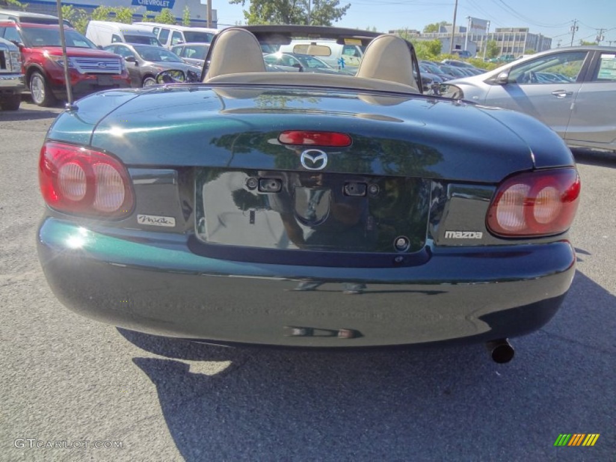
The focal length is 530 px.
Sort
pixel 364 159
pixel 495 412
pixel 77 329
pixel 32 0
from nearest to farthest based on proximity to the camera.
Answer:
pixel 364 159, pixel 495 412, pixel 77 329, pixel 32 0

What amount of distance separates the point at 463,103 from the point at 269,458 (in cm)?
199

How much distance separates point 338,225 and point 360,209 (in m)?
0.10

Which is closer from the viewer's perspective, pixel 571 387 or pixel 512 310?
pixel 512 310

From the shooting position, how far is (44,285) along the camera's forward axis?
3361mm

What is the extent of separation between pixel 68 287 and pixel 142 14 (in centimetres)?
5735

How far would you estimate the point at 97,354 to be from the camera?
2617 mm

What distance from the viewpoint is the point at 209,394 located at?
235 cm

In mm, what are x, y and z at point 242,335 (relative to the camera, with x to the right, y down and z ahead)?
(-237, 376, 1912)

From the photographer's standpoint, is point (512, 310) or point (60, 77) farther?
point (60, 77)

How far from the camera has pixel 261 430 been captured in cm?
214

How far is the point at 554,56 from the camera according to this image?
27.3ft

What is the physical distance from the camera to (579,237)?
191 inches

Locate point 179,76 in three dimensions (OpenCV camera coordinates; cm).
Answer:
(-93, -112, 385)

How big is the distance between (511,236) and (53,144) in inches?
69.7

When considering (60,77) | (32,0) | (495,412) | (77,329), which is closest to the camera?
(495,412)

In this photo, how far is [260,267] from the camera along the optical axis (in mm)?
1829

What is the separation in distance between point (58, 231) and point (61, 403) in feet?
2.54

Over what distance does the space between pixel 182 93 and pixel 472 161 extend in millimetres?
1387

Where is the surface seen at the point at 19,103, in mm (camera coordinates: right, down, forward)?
(-6568, -2897, 12086)

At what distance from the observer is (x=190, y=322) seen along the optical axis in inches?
75.1

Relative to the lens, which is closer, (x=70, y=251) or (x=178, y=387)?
(x=70, y=251)

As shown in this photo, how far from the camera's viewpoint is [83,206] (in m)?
1.98
